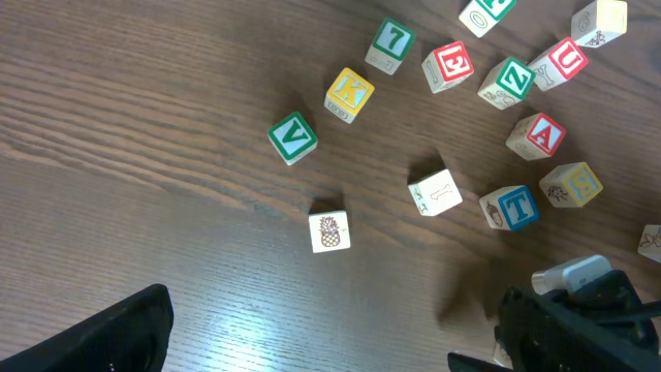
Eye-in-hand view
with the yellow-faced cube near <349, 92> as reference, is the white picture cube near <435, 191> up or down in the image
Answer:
down
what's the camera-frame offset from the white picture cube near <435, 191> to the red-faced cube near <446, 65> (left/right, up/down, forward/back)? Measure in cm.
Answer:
right by 1.3 cm / up by 10.8 cm / forward by 0.8 cm
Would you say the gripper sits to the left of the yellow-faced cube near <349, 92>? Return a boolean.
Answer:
true
